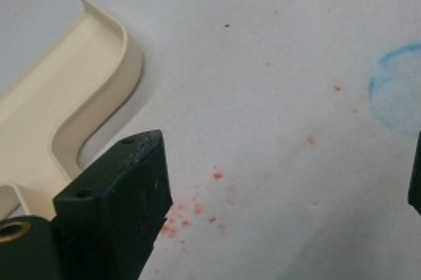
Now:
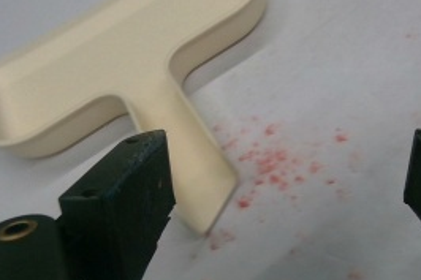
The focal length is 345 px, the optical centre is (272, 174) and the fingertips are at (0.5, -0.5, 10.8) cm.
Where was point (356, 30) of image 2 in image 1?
[223, 69]
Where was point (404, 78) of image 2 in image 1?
[267, 105]
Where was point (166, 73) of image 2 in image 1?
[50, 155]
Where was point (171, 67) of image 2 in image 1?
[55, 147]
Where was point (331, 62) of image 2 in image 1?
[204, 104]
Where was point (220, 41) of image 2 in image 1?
[104, 109]
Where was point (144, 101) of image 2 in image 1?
[33, 187]
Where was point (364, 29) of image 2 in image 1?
[230, 66]
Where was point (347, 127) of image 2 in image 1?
[222, 163]
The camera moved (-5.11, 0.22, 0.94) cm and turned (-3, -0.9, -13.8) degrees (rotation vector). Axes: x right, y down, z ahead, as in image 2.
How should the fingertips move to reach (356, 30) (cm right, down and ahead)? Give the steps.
In image 1: (223, 69)
Lens distortion: small
Without the rotation = (223, 69) rotated by (3, 0.9, 13.8) degrees = (257, 41)
Parallax in x = 257 − 356 = -99 px
Pixels from centre = 257 − 272 = -15 px
Depth = (focal length × move right − pixels from centre × move ahead) / parallax = (345 × (-5.11) − (-15) × 0.94) / (-99) = (-1762.95 − (-14.1)) / (-99) = -1748.85 / (-99) = 17.7 cm
Right of the camera = (x − centre x) × depth / focal length = (356 − 272) × 17.7 / 345 = 4.3 cm
Down from the camera = (y − centre y) × depth / focal length = (30 − 174) × 17.7 / 345 = -7.4 cm
From the fingertips = (right, down, depth) − fingertips = (4.3, -7.4, 17.7) − (0.5, -0.5, 10.8) = (3.8, -6.9, 6.9) cm
Between the fingers? no
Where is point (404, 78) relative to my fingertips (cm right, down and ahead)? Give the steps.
In image 1: (267, 105)
Lens distortion: small
Without the rotation = (267, 105) rotated by (3, 0.9, 13.8) degrees = (291, 88)
Parallax in x = 291 − 404 = -113 px
Pixels from centre = 291 − 272 = 19 px
Depth = (focal length × move right − pixels from centre × move ahead) / parallax = (345 × (-5.11) − 19 × 0.94) / (-113) = (-1762.95 − 17.86) / (-113) = -1780.81 / (-113) = 15.8 cm
Right of the camera = (x − centre x) × depth / focal length = (404 − 272) × 15.8 / 345 = 6.0 cm
Down from the camera = (y − centre y) × depth / focal length = (78 − 174) × 15.8 / 345 = -4.4 cm
From the fingertips = (right, down, depth) − fingertips = (6.0, -4.4, 15.8) − (0.5, -0.5, 10.8) = (5.5, -3.9, 5.0) cm
Between the fingers? no
